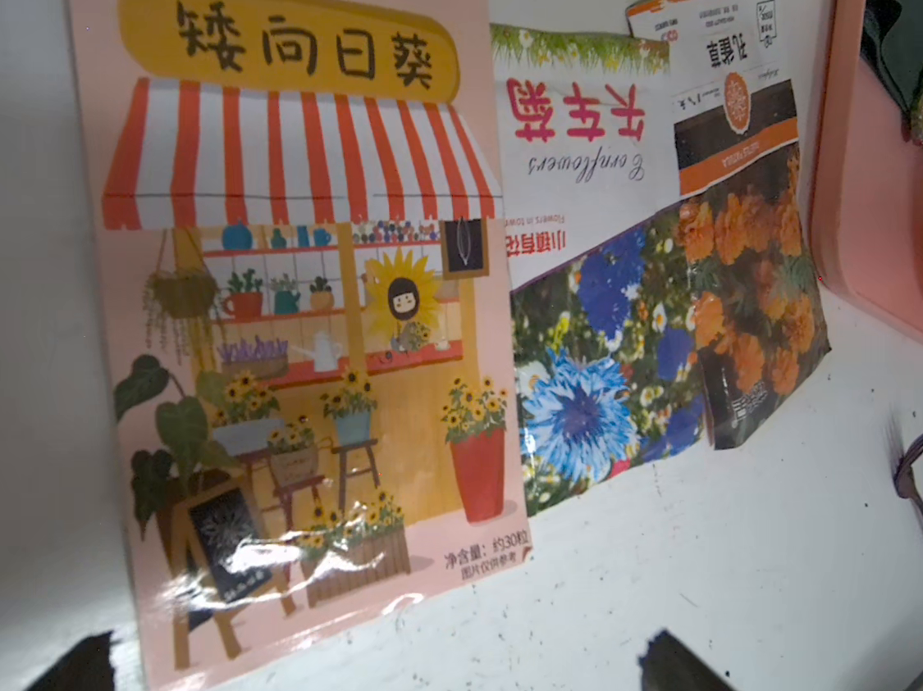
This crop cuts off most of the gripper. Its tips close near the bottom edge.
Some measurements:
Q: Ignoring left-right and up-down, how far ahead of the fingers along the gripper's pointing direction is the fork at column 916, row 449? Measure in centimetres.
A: 21.1 centimetres from the fingertips.
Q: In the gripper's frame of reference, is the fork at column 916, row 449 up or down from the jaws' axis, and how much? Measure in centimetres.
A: Shift 11.8 centimetres down.
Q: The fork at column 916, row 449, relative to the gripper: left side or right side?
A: That's right.
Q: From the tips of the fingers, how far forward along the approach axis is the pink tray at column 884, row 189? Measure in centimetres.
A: 26.2 centimetres in the pointing direction.
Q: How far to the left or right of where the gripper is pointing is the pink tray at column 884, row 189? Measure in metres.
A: My estimate is 0.293 metres to the right.
